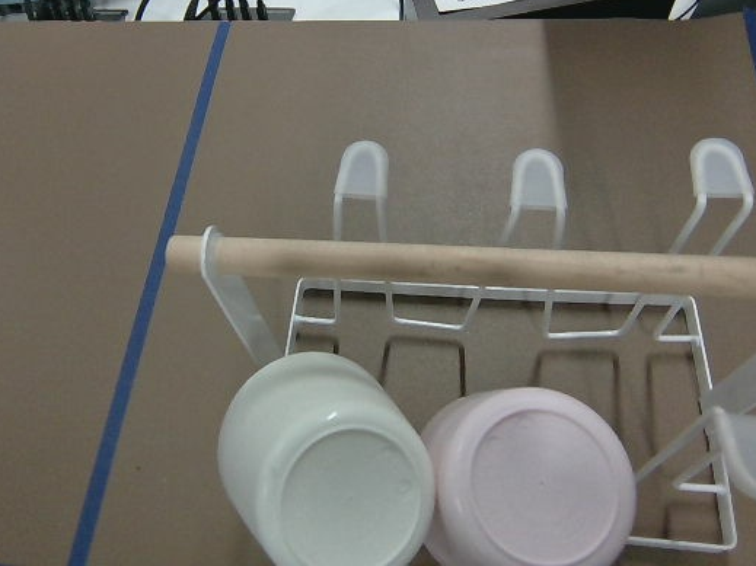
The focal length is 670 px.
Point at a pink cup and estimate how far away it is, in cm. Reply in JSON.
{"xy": [525, 480], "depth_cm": 20.2}
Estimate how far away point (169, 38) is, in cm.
53.7
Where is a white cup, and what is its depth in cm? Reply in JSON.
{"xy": [328, 480], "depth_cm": 20.3}
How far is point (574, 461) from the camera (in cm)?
20.4
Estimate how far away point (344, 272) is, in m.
0.228
